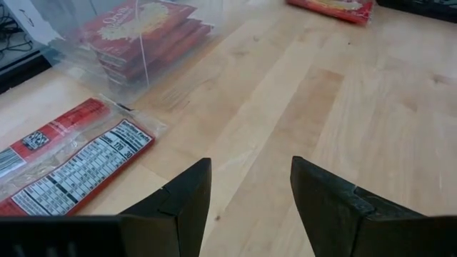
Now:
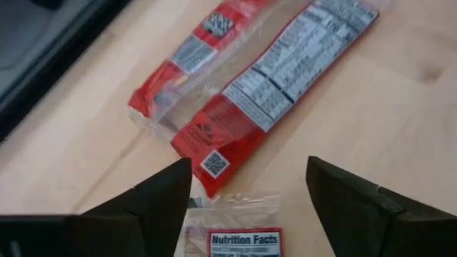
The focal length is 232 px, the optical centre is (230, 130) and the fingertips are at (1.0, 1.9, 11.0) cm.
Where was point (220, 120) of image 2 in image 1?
out of view
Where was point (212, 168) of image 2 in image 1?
out of view
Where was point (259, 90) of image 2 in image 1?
[46, 194]
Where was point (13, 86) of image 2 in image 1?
out of view
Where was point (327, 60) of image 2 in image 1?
[110, 169]
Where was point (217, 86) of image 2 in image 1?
[9, 191]
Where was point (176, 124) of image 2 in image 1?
out of view
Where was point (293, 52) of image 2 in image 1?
[83, 164]
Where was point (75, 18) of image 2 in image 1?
out of view
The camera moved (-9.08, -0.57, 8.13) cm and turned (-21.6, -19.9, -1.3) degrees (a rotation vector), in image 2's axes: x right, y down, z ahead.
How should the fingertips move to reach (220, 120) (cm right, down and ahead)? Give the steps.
In image 1: out of view, so can't triangulate
Depth ≈ 14.1 cm
Right of the camera = (x − centre x) × depth ÷ focal length = (220 − 230) × 14.1 ÷ 232 = -0.6 cm
Down from the camera = (y − centre y) × depth ÷ focal length = (120 − 130) × 14.1 ÷ 232 = -0.6 cm
Offset = (right, down, depth) − fingertips = (-0.6, -0.6, 14.1) − (1.0, 1.9, 11.0) = (-1.6, -2.5, 3.1) cm
Between the fingers? no
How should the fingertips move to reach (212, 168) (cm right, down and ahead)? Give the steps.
In image 1: out of view, so can't triangulate
Depth ≈ 13.8 cm
Right of the camera = (x − centre x) × depth ÷ focal length = (212 − 230) × 13.8 ÷ 232 = -1.1 cm
Down from the camera = (y − centre y) × depth ÷ focal length = (168 − 130) × 13.8 ÷ 232 = 2.3 cm
Offset = (right, down, depth) − fingertips = (-1.1, 2.3, 13.8) − (1.0, 1.9, 11.0) = (-2.1, 0.4, 2.8) cm
Between the fingers? no
